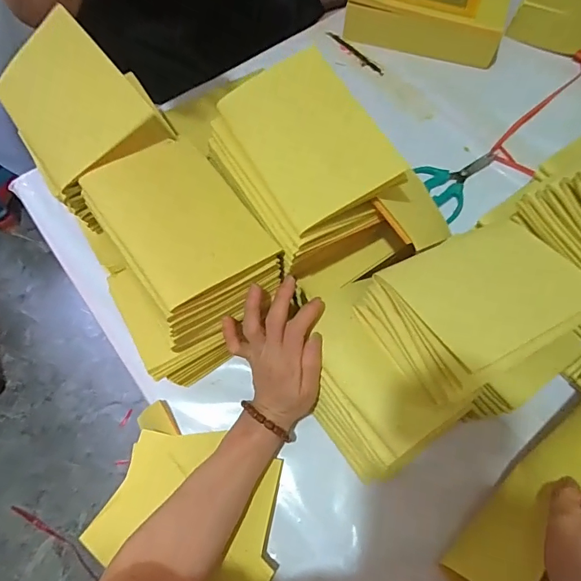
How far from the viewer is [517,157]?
0.634 m

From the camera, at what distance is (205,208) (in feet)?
1.530

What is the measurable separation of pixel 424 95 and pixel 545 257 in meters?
0.387

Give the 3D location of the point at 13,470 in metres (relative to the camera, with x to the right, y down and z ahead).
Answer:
(-0.820, 0.534, 1.300)

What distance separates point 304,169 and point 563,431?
335mm

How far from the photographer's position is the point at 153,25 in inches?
28.95

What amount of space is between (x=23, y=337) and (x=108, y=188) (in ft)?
4.233

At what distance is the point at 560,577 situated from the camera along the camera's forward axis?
312mm

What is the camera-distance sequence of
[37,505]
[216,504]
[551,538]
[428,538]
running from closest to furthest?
[551,538], [216,504], [428,538], [37,505]

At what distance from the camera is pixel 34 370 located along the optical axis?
1404mm

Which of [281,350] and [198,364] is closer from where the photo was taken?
[281,350]

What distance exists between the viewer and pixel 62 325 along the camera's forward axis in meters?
1.452

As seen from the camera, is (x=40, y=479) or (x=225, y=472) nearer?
(x=225, y=472)

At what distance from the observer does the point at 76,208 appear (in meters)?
0.433

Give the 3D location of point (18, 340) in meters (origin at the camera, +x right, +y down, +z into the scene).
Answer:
(-0.894, 0.166, 1.441)

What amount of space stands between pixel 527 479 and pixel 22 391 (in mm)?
1441

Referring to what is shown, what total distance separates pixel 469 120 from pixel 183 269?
48.4 centimetres

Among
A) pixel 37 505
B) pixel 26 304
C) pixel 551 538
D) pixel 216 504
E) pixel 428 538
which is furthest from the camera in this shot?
pixel 26 304

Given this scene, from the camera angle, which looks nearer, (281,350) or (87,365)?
(281,350)

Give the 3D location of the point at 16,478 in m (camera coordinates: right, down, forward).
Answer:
(-0.808, 0.553, 1.292)

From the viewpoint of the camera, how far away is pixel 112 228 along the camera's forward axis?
0.400 meters

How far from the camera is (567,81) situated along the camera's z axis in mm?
667

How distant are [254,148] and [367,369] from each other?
0.230m
